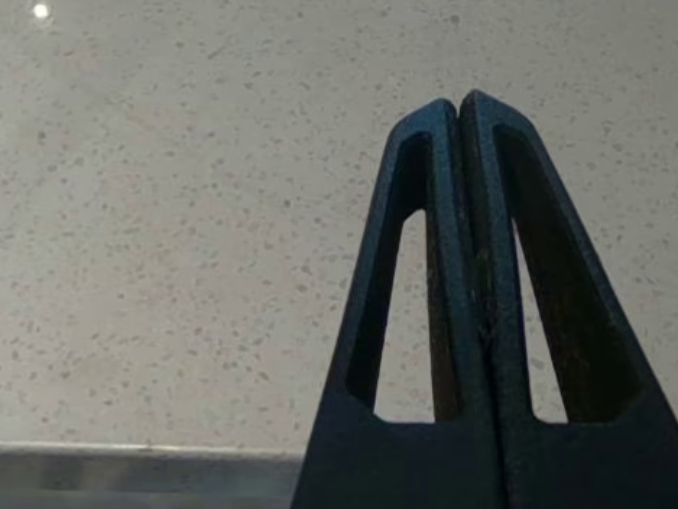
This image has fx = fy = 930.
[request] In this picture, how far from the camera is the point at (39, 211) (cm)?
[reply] 39.8 centimeters
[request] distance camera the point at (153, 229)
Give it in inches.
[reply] 15.3 inches
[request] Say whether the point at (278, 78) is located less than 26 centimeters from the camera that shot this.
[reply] No
